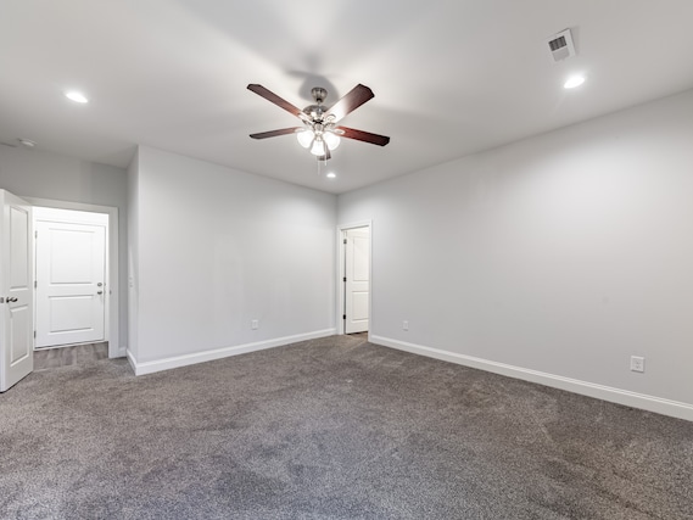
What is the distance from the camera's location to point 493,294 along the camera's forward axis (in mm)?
3612

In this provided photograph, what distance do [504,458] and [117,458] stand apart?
2460mm

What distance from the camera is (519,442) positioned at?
7.01 ft

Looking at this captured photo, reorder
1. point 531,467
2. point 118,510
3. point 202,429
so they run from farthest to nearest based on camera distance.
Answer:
point 202,429 > point 531,467 > point 118,510

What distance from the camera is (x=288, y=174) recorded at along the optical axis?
4.63m

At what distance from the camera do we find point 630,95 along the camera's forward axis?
8.25ft

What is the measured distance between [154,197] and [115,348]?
86.9 inches

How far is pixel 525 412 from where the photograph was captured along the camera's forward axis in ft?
8.47

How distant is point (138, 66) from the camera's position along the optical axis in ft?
7.23

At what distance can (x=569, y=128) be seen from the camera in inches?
119

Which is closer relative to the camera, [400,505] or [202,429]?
[400,505]

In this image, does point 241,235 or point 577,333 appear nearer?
point 577,333

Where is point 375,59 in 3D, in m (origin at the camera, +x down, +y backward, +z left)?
(-1.35, -2.09, -0.20)

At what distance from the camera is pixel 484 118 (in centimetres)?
291

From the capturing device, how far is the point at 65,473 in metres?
1.85

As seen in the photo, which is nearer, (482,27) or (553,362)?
(482,27)

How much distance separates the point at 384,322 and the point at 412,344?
1.93 ft

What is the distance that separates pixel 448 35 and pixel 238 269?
363 cm

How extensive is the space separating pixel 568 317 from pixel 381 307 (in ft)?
8.17

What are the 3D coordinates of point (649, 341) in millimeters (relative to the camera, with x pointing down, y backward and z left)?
(697, -2612, -2589)

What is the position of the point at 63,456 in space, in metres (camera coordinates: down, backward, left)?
(1.26, -2.02, 1.81)

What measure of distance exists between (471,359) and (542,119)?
2.71m

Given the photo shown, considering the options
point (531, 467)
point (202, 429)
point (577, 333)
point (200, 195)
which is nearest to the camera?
point (531, 467)
